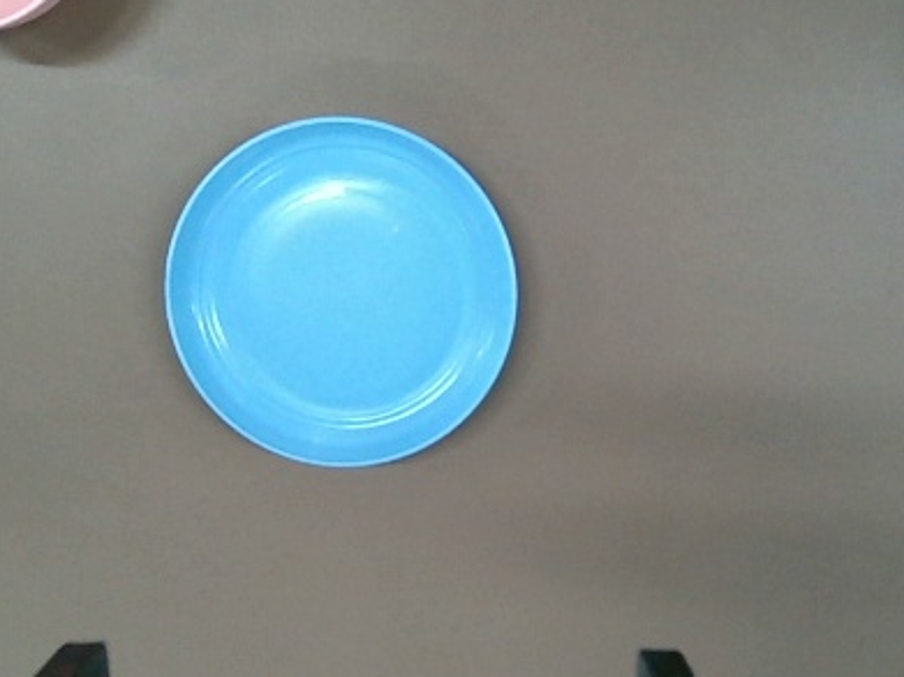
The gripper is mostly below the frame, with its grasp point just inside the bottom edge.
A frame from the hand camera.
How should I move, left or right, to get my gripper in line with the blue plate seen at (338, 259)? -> left
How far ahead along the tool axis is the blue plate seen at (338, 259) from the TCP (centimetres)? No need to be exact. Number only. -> 37
